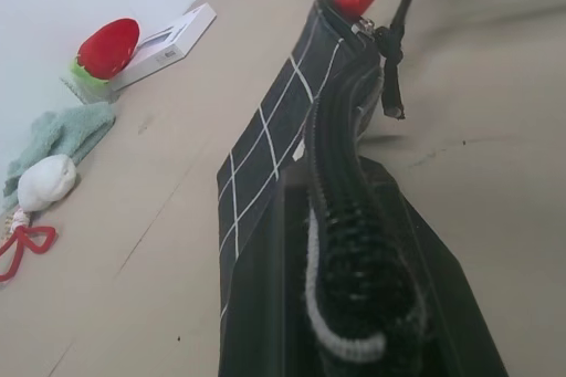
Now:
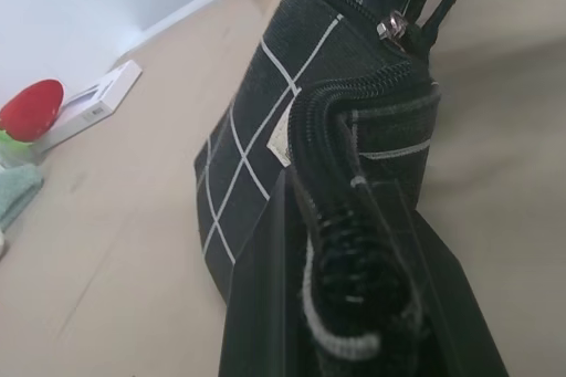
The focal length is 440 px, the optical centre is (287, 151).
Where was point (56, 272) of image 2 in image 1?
[119, 212]
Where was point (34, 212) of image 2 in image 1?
[105, 149]
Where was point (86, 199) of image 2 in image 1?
[152, 143]
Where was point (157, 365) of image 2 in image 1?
[203, 329]
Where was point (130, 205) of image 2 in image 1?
[193, 155]
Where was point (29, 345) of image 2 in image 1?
[89, 280]
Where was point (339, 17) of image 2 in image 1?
moved
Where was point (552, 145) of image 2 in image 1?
out of view
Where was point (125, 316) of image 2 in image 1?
[177, 270]
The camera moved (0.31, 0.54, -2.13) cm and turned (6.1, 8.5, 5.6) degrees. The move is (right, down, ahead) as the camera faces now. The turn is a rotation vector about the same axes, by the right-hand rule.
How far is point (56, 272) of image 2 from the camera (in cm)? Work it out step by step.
Same point in image 1: (119, 212)
Lens distortion: small
With the camera's turn undone = (119, 212) rotated by (-6.1, -8.5, -5.6) degrees = (44, 288)
Parallax in y = 288 − 272 = 16 px
Pixels from centre = 288 − 151 = 137 px
Depth = (focal length × move down − pixels from centre × move ahead) / parallax = (440 × 0.54 − 137 × (-2.13)) / 16 = (237.6 − (-291.81)) / 16 = 529.41 / 16 = 33.1 cm
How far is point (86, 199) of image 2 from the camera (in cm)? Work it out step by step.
Same point in image 1: (152, 143)
Lens distortion: small
With the camera's turn undone = (152, 143) rotated by (-6.1, -8.5, -5.6) degrees = (78, 208)
Parallax in y = 208 − 199 = 9 px, too small to triangulate
Depth ≈ 39.9 cm
